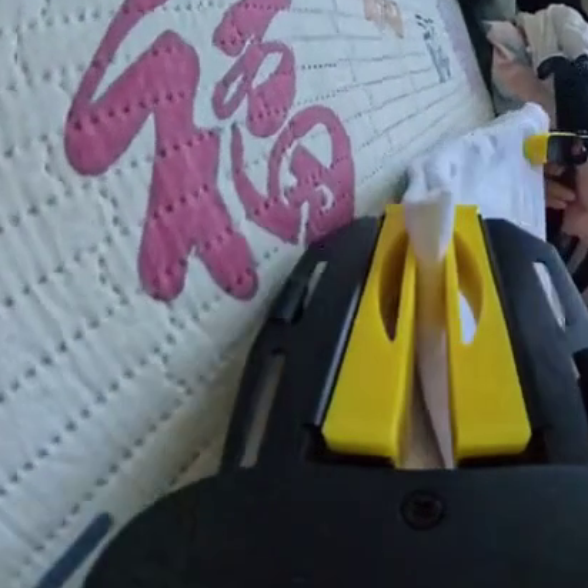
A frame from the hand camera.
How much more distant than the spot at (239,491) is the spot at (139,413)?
32 millimetres
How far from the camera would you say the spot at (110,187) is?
93 millimetres
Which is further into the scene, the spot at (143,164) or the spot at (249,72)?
the spot at (249,72)
